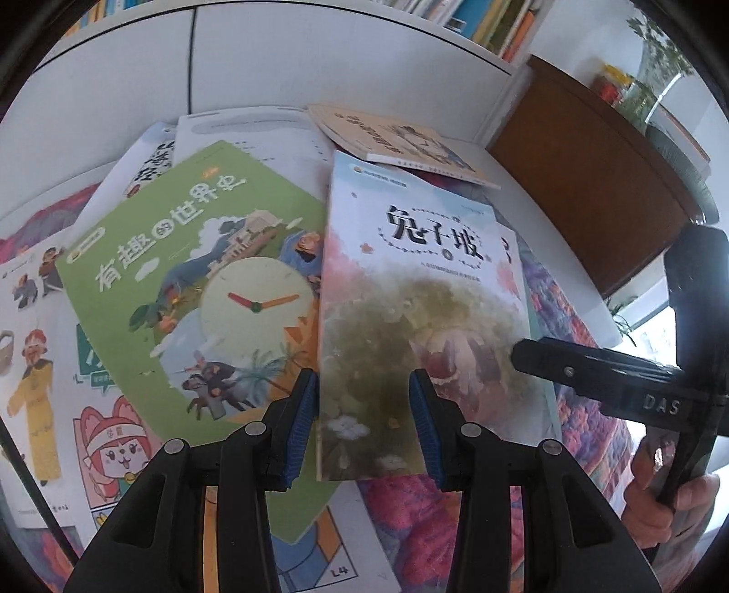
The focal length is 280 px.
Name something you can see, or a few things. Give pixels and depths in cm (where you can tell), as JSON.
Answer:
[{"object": "white bookcase", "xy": [274, 59]}, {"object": "green clock book", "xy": [192, 274], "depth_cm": 13.5}]

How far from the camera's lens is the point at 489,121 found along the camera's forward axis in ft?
1.344

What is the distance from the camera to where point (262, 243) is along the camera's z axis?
155 millimetres

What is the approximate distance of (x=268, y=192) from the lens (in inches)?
6.86

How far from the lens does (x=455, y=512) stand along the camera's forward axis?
0.406 ft

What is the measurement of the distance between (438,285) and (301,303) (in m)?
0.087

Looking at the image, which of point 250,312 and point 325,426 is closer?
point 325,426

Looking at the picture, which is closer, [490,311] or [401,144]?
[490,311]

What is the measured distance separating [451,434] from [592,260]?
0.444m

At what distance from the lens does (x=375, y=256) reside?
0.546ft

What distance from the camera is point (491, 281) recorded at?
201 millimetres

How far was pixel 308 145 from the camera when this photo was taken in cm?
23.9

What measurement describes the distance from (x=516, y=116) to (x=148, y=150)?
1.893ft

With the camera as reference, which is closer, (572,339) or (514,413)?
(514,413)

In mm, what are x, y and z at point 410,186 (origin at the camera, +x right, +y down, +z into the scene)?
(42, -101, 223)

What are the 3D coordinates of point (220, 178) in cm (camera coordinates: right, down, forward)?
(-10.2, -9.1, 16.9)

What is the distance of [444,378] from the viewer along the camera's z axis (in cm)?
14.4

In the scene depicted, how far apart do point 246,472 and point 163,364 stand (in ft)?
0.283
